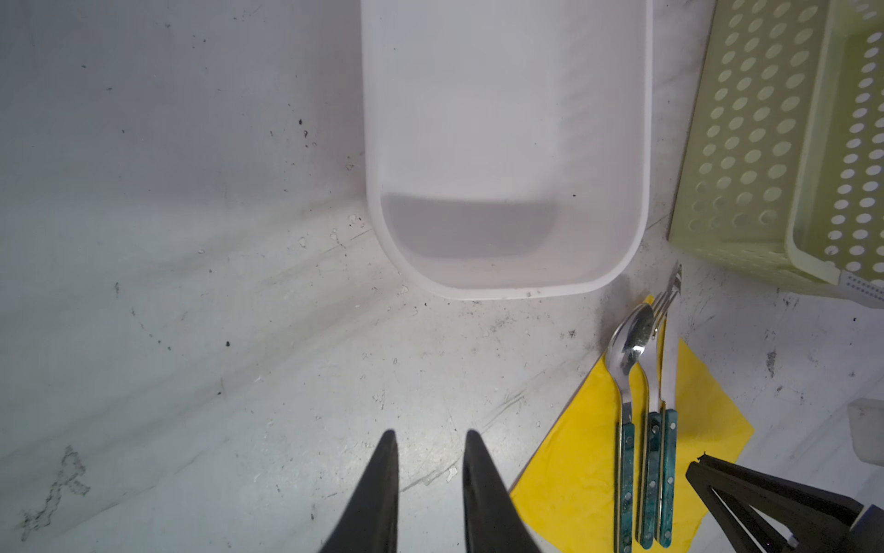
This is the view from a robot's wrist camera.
Q1. Turning the camera which way, right or left, would fail to move the knife seen at (x=670, y=332) toward the centre of the frame?
A1. left

Q2. When adding a border on one side to centre the knife seen at (x=670, y=332), which side is left without a border, left or right?
A2. left

Q3. A hand reaching in from which edge of the photo is less likely to knock the spoon seen at (x=631, y=337), right or left?
A3. left

